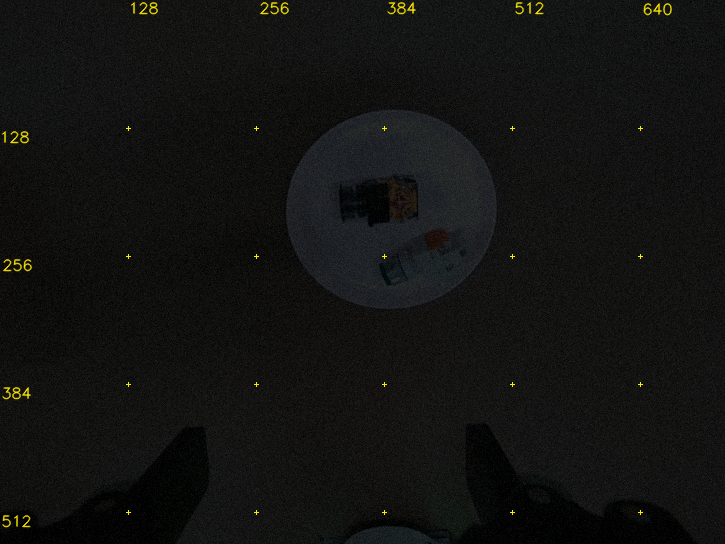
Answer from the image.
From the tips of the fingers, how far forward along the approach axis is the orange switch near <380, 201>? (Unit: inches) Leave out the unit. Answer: 8.4
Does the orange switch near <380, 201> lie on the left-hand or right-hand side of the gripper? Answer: right
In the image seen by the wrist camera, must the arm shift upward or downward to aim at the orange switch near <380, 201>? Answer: up
